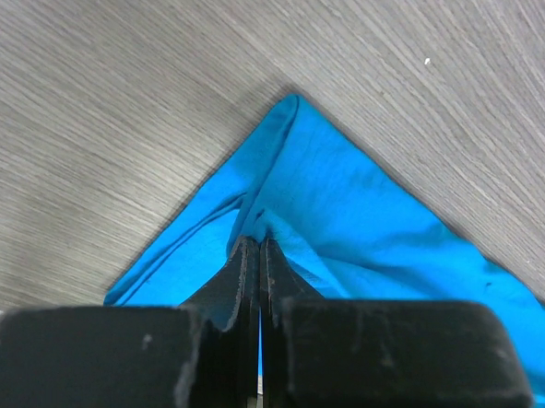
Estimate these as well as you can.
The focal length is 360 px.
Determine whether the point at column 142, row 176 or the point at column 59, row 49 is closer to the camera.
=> the point at column 59, row 49
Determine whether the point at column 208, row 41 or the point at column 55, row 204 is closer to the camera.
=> the point at column 208, row 41
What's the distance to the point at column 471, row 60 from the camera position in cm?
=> 20.3 cm
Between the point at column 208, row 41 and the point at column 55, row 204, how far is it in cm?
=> 12.4 cm
